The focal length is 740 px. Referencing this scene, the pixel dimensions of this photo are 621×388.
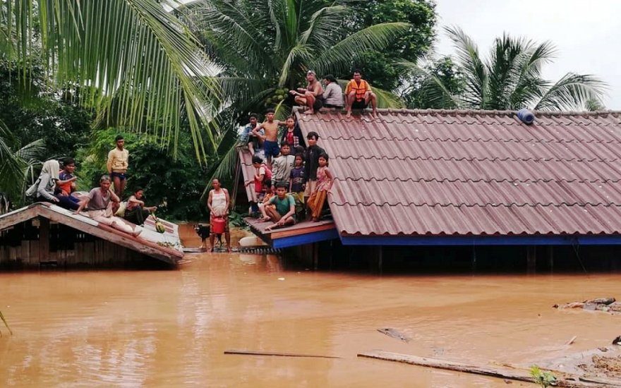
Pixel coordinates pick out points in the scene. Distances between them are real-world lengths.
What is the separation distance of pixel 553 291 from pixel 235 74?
45.8 feet

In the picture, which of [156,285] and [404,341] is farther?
[156,285]

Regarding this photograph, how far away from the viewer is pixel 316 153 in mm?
12289

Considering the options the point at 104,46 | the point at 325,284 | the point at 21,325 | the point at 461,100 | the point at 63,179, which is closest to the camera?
the point at 104,46

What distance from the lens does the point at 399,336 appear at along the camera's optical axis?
7.20 metres

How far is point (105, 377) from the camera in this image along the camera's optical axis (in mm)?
5875

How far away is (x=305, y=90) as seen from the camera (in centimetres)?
1477

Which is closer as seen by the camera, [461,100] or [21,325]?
[21,325]

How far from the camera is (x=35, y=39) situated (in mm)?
9336

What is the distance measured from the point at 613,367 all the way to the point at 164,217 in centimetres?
1757

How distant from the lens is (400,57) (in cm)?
2433

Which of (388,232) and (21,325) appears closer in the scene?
(21,325)

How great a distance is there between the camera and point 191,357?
255 inches

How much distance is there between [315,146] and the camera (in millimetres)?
12359

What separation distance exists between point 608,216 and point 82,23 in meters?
9.68

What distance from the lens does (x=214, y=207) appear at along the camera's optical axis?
46.6 ft

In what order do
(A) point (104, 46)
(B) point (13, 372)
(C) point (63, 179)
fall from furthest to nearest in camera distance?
(C) point (63, 179) > (B) point (13, 372) > (A) point (104, 46)

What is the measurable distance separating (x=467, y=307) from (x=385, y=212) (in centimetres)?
300

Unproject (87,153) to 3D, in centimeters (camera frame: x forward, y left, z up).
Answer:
(2339, 709, 129)

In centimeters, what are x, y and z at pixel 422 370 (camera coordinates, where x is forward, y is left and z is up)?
(595, -90, -143)

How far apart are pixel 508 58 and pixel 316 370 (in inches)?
716

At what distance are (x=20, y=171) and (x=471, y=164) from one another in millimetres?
7673

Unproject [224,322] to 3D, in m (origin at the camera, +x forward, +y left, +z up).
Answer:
(8.03, 0.94, -1.41)
